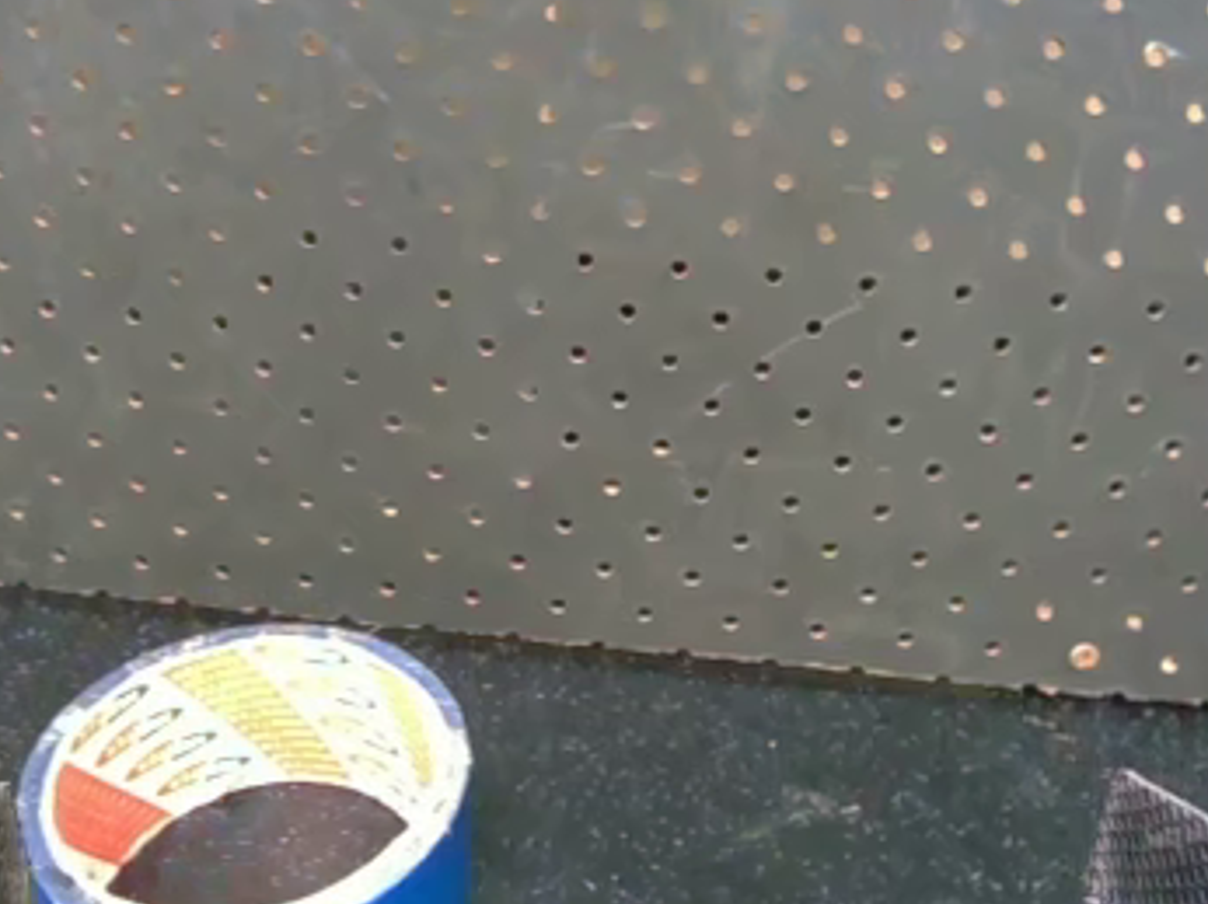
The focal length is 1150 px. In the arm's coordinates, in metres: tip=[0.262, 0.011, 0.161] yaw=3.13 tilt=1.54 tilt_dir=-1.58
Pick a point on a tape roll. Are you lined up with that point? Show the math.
Tape roll: at (246, 776)
Going straight down, the gripper lands: below the picture
Error right in the picture ≈ -0.077 m
Error up in the picture ≈ 0.138 m
Picture right, in the arm's axes = (cos(yaw), sin(yaw)) = (cos(3.13), sin(3.13)) = (-1.000, 0.012)
Picture up, in the arm's axes = (-sin(yaw), cos(yaw)) = (-0.012, -1.000)
Move = error right × picture right + error up × picture up = -0.077 × (-1.000, 0.012) + 0.138 × (-0.012, -1.000) = (0.075, -0.139) m
Goal = tip + move = (0.262, 0.011) + (0.075, -0.139) = (0.337, -0.128) m
Distance to move = √(0.075² + (-0.139)²) = 0.158 m
Lined up (within 0.02 m)? 0.158 ≥ 0.02, so no
